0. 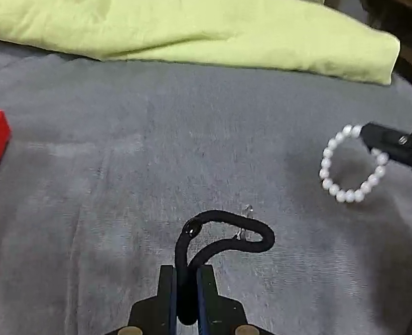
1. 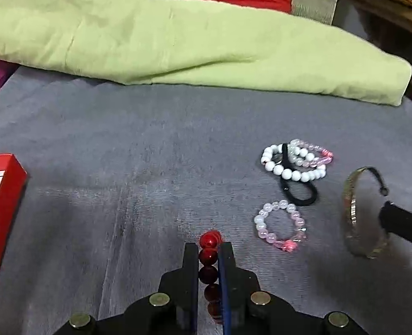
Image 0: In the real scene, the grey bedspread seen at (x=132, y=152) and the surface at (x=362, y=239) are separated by 0.235 metres, point to point.
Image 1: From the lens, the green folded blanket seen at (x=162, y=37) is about 0.354 metres away.
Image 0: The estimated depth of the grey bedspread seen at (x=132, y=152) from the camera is 0.299 metres.
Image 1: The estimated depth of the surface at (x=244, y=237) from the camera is 0.196 metres.
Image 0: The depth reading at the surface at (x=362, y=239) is 0.250 metres.
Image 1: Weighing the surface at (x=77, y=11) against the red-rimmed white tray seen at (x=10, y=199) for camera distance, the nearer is the red-rimmed white tray seen at (x=10, y=199).
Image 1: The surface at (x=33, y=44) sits 0.295 metres from the camera.
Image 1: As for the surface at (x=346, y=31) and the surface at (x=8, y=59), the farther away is the surface at (x=346, y=31).
